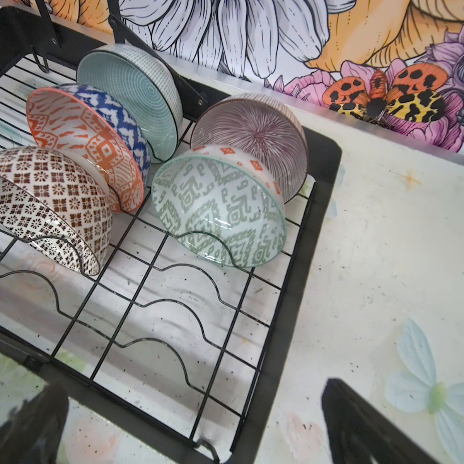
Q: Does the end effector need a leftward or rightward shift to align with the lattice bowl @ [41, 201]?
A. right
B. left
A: B.
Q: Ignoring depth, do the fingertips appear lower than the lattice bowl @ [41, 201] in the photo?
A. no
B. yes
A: B.
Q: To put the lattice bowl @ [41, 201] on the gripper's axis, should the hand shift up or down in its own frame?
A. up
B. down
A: A.
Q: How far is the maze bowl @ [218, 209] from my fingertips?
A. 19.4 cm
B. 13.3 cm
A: A.
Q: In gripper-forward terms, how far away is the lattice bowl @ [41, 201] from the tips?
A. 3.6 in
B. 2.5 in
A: A.
